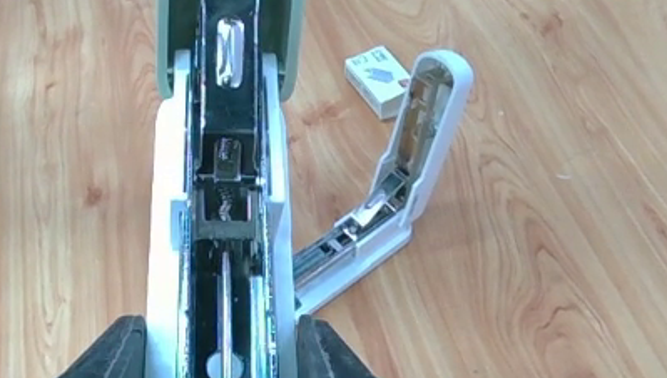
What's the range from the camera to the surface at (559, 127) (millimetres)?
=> 497
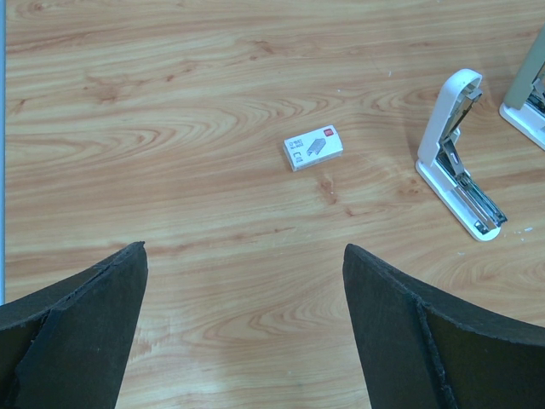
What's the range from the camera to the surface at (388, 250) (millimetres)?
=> 372
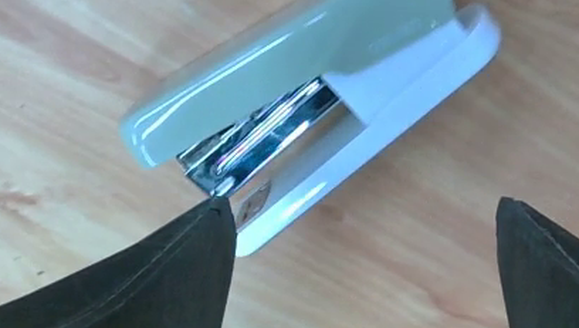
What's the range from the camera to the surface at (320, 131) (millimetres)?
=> 184
